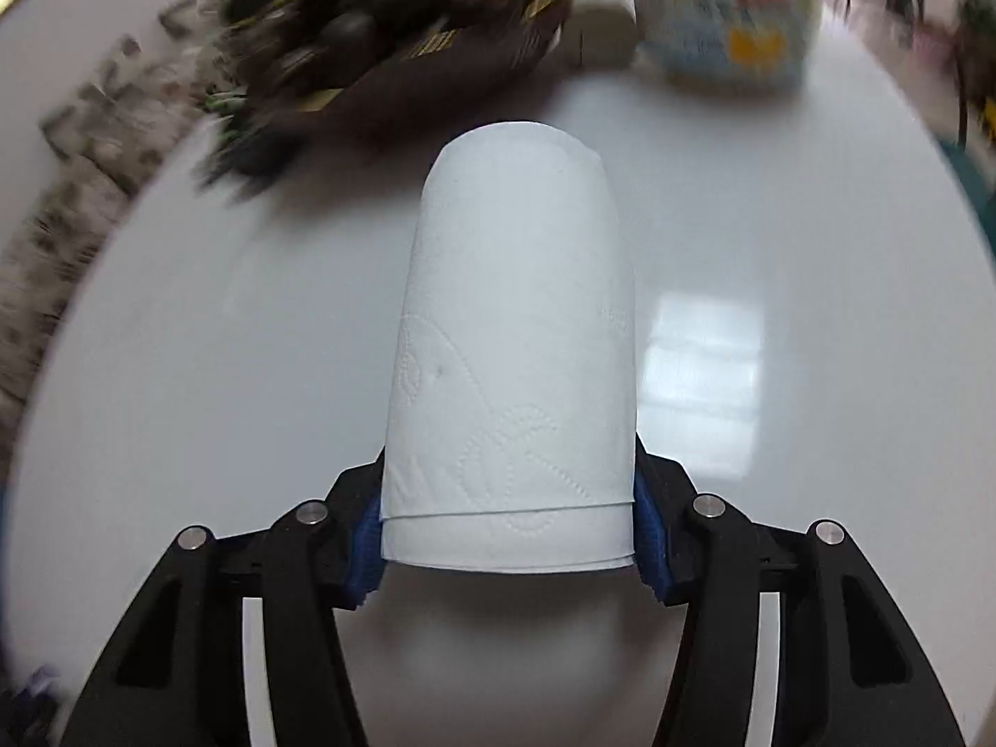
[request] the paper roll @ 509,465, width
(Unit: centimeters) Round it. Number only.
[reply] 6
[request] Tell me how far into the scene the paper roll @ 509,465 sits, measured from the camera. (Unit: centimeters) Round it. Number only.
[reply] 8
